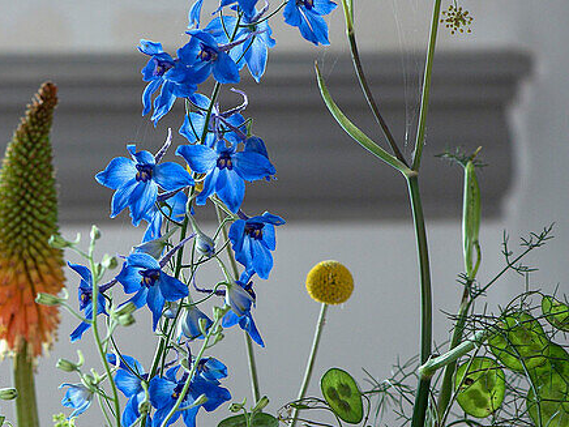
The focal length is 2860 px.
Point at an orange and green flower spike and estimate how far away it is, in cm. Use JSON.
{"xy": [24, 238], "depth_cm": 144.2}
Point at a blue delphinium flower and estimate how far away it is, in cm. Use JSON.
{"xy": [140, 182], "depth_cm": 133.0}
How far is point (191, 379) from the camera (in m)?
1.319
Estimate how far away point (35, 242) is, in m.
1.445
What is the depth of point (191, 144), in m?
1.327
